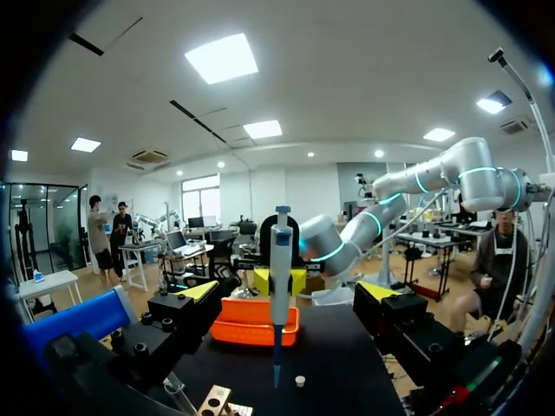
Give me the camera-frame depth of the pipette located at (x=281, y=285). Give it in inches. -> The camera is 7.6 in from the pipette located at (x=281, y=285).
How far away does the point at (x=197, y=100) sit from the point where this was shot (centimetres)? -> The point at (x=197, y=100) sits about 179.8 cm away.
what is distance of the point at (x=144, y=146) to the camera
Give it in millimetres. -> I'd estimate 2570 mm.
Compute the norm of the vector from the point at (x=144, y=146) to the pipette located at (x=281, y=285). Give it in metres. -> They're about 3.883 m apart.
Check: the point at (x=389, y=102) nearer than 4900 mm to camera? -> yes
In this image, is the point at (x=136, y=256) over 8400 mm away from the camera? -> no
